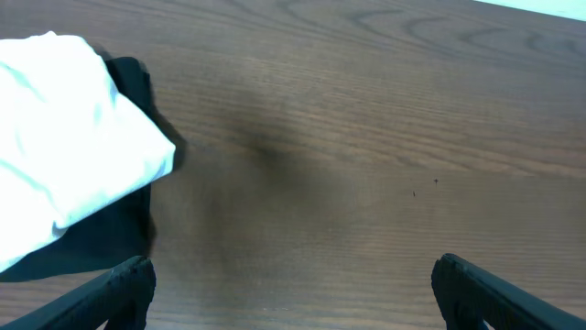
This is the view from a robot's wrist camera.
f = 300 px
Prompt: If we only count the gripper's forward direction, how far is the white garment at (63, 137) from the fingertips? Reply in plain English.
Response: Projected onto the approach axis, the distance from the fingertips to the white garment at (63, 137) comes to 5.4 in.

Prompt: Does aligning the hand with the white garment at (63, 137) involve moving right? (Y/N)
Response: N.

